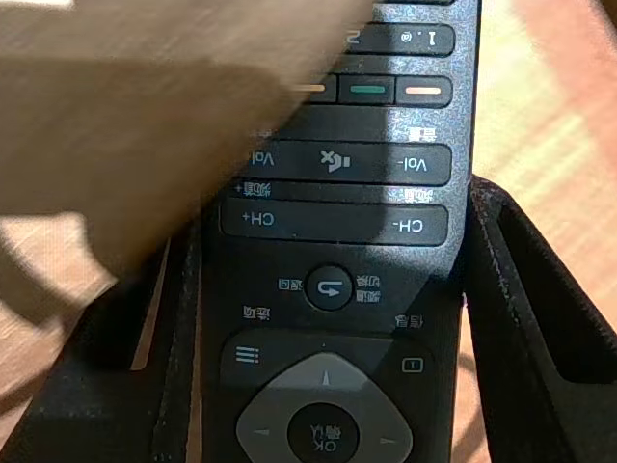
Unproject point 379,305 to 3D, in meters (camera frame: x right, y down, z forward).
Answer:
(0.011, 0.011, 0.096)

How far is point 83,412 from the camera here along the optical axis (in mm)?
65

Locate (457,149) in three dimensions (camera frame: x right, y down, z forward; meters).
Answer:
(0.022, -0.013, 0.096)

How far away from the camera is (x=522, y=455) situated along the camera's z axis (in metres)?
0.076

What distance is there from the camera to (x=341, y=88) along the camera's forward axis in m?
0.094

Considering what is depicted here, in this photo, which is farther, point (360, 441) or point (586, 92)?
point (586, 92)

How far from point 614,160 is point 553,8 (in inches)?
1.99

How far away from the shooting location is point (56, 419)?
64mm

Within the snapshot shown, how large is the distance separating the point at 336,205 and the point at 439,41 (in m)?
0.029

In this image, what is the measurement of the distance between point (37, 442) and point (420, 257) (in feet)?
0.190

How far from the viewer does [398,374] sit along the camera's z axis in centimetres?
9.8

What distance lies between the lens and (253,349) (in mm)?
98

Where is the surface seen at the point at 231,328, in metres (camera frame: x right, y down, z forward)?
(-0.012, 0.015, 0.098)

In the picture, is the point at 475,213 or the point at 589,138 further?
the point at 589,138

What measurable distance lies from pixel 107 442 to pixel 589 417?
1.91 inches

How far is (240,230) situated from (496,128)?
0.369 feet

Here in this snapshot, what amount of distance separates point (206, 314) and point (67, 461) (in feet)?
0.134

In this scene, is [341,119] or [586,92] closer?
[341,119]

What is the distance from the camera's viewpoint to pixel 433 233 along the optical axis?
0.313 ft

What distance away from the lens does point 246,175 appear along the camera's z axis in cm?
9.7

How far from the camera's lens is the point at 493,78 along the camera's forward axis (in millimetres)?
179
